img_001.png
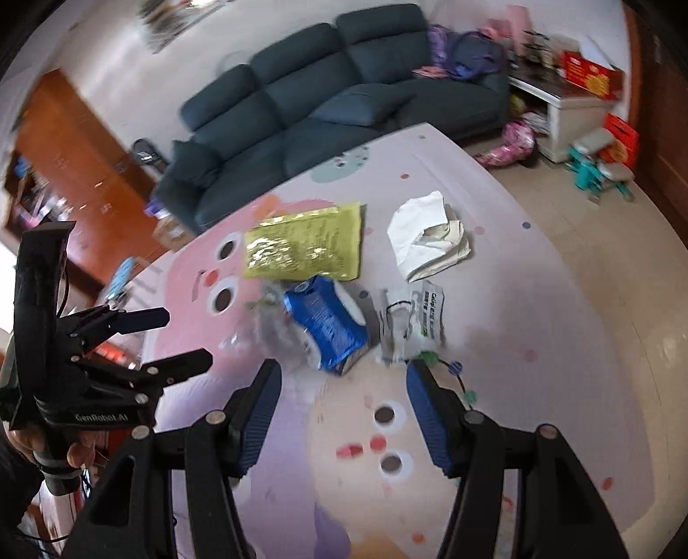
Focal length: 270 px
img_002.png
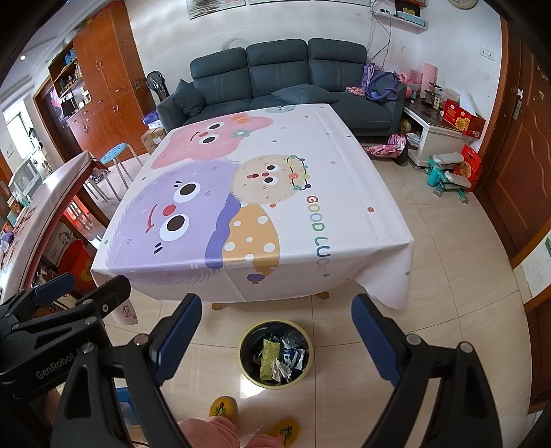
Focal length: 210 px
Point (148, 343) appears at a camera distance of 7.5cm.
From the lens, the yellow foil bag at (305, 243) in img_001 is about 32.6cm away.
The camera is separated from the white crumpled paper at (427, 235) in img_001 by 23.2cm.
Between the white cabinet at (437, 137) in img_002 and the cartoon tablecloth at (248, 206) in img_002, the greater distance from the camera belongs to the white cabinet.
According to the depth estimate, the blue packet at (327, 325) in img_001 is 23.6cm from the camera.
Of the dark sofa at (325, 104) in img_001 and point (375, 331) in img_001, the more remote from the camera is the dark sofa at (325, 104) in img_001.
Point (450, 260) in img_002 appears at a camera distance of 90.2cm.
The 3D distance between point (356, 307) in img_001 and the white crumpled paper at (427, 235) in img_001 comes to 9.1cm.
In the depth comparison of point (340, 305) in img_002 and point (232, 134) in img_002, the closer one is point (232, 134) in img_002.
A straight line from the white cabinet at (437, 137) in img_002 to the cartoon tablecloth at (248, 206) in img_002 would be 162.3cm long.
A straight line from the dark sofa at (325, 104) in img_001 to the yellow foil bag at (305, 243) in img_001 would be 111.1cm long.
